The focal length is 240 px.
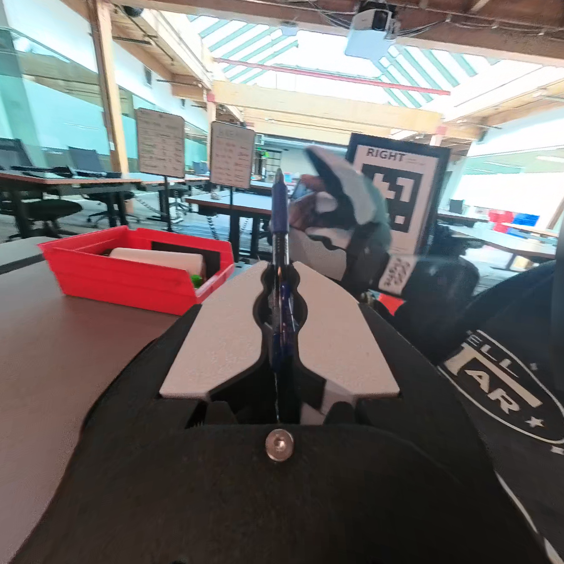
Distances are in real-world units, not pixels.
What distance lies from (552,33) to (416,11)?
1783mm

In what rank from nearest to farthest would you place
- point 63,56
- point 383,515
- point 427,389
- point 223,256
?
point 383,515 → point 427,389 → point 223,256 → point 63,56

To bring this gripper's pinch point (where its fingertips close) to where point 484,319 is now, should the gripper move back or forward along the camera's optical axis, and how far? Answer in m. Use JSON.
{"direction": "forward", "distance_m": 0.147}

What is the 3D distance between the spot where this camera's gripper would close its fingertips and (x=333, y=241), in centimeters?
10.6

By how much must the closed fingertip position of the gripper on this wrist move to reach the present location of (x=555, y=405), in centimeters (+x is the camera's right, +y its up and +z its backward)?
(22.8, -11.3, -5.4)

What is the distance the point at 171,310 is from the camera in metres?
0.445

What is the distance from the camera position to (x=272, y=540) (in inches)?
1.50

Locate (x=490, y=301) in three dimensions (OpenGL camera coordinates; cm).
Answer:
(26.2, -2.4, -29.8)

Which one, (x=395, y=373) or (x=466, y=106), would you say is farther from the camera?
(x=466, y=106)

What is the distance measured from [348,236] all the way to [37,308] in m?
0.540

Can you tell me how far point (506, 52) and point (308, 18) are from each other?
2.674 metres

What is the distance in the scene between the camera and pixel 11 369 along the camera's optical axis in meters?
0.299

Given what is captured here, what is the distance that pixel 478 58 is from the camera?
4079 millimetres

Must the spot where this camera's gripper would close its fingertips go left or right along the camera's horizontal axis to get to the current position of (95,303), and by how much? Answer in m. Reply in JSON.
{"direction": "left", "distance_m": 0.359}

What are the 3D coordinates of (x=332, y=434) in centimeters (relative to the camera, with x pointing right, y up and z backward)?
(1.1, -3.3, -5.1)

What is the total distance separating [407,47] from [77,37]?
19.530ft

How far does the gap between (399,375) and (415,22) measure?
482.9cm

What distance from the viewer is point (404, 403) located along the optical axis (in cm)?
6.1

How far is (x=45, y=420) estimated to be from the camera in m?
0.249

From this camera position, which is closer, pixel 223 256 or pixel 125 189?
pixel 223 256

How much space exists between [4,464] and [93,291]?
301 mm

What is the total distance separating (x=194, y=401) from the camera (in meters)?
0.062

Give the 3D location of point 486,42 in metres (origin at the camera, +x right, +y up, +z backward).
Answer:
(2.700, 3.160, -3.118)

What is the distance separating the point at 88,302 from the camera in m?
0.458

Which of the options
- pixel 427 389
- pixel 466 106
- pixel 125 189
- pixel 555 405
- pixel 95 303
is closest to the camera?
pixel 427 389

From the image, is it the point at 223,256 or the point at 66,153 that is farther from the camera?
the point at 66,153

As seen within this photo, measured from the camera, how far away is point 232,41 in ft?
16.273
